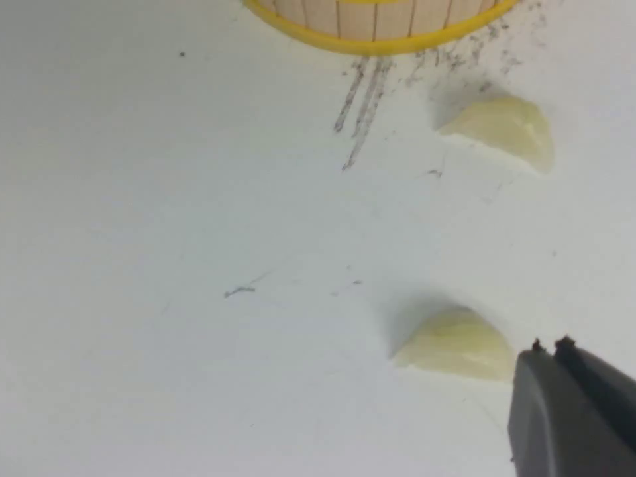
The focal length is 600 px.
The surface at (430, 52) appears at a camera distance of 0.333 metres.
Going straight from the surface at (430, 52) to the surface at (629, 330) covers 0.178 metres.
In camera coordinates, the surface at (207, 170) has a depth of 0.333 metres.
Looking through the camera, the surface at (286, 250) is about 0.323 metres away.
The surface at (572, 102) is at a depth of 0.322 metres.
